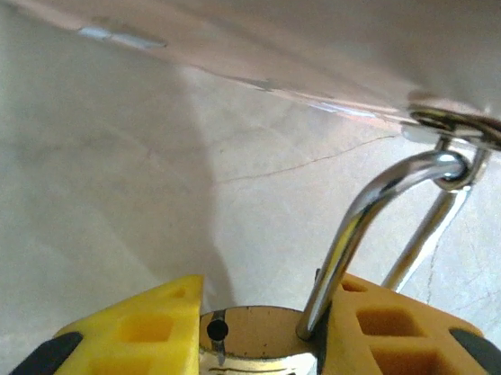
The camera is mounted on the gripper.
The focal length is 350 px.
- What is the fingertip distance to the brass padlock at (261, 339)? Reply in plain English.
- The separation between the fingertips and the brass padlock at (261, 339) measures 1.6 cm.
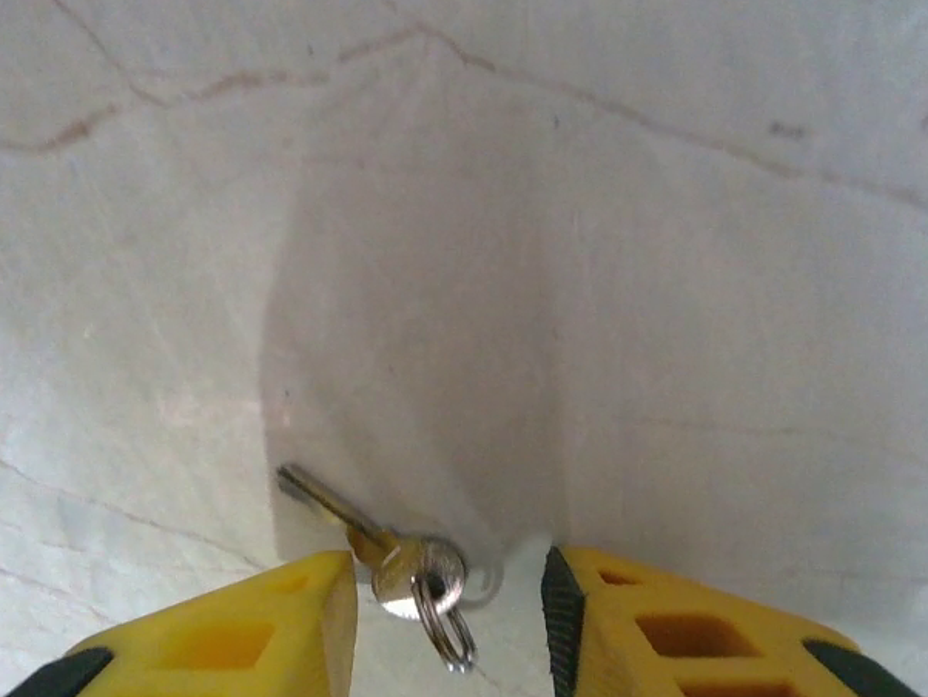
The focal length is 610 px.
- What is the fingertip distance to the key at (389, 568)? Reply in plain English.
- The separation between the fingertips and the key at (389, 568) measures 1.0 cm.
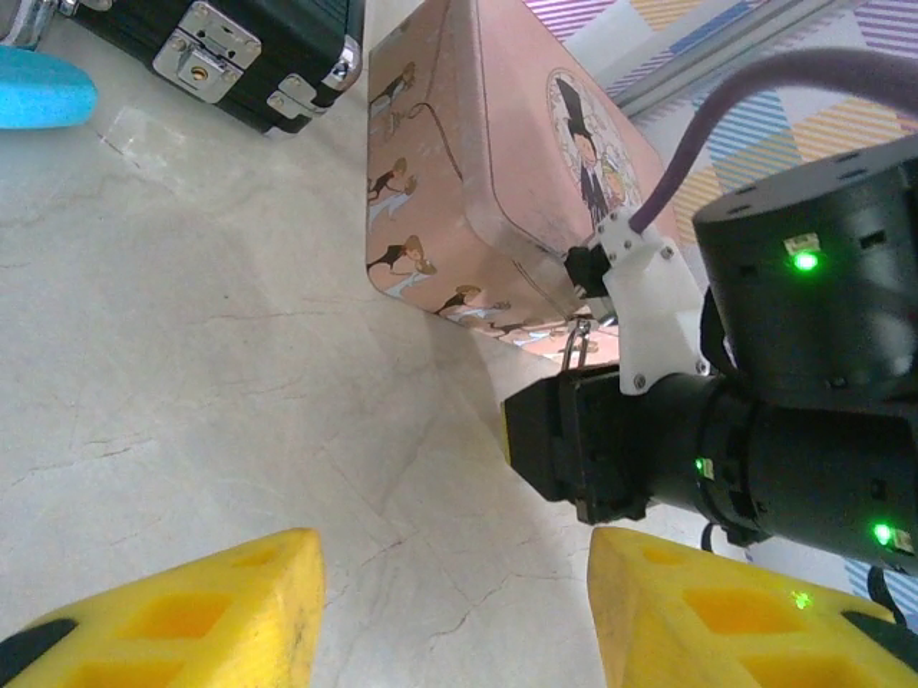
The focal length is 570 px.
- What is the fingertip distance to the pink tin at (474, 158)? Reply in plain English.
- The separation between the fingertips and the pink tin at (474, 158) measures 20.1 cm.
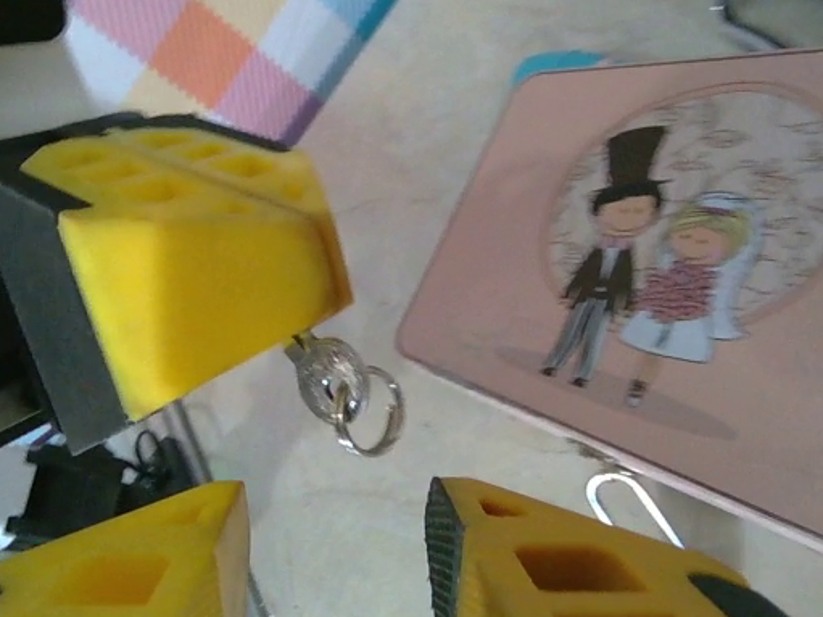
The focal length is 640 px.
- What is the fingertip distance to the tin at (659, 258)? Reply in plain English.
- The separation between the fingertips and the tin at (659, 258) measures 21.4 cm.
